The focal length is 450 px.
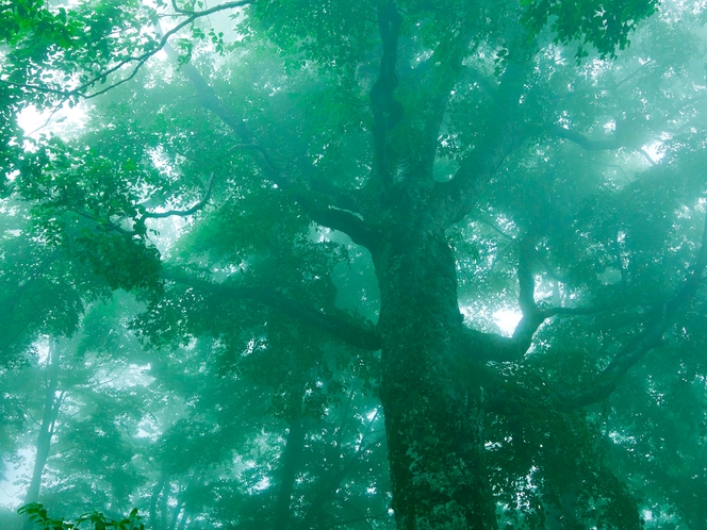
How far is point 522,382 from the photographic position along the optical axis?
8686 millimetres

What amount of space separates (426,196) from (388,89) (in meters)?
2.28

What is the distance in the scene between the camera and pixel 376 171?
9.79 metres

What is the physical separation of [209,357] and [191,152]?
9.44 metres

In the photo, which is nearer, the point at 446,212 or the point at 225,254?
the point at 446,212

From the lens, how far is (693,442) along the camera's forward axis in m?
18.0

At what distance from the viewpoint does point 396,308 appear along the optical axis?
707cm

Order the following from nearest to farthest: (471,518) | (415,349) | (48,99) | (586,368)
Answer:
(471,518) → (415,349) → (48,99) → (586,368)

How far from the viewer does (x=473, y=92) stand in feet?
47.2

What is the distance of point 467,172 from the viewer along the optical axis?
1040 centimetres

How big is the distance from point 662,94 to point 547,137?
5.77 metres

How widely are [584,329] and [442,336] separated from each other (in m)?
10.1

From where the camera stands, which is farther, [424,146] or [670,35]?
[670,35]

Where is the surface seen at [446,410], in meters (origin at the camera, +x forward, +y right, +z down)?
(5.60, 1.13, 1.78)

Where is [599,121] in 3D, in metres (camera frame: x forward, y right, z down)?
(17.98, 9.43, -5.50)

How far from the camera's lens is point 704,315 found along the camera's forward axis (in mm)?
13700

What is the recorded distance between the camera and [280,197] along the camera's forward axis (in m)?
11.6

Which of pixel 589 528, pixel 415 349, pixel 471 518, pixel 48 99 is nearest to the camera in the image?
pixel 471 518

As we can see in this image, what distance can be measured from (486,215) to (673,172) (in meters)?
6.02

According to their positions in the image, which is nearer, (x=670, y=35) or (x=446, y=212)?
(x=446, y=212)

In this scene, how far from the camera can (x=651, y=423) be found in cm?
1529

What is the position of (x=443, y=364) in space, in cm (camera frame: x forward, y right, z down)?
(615, 119, 134)

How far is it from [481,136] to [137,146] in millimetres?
9625
